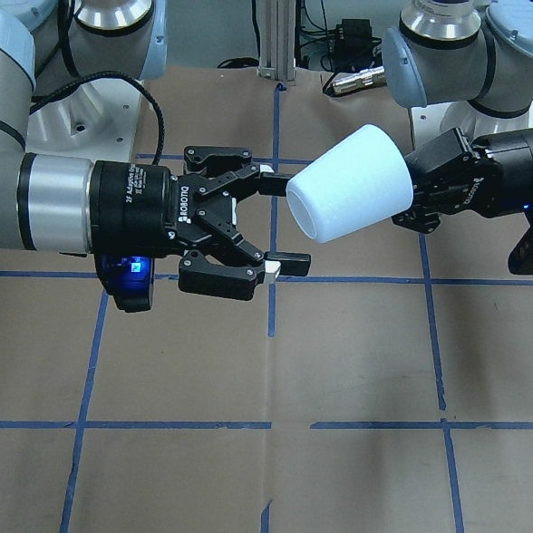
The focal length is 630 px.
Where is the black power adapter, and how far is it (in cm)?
(353, 47), 222.2 cm
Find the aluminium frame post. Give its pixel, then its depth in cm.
(276, 18), 109.4 cm
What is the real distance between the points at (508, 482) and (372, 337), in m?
0.275
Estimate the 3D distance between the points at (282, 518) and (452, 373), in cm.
31.4
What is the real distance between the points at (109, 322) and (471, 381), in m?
0.530
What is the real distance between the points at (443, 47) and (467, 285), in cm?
34.6
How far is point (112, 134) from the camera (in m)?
1.089
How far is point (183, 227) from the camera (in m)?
0.502
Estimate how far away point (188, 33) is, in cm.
228.9
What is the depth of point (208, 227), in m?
0.502
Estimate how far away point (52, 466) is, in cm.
80.8
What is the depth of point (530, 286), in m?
0.987
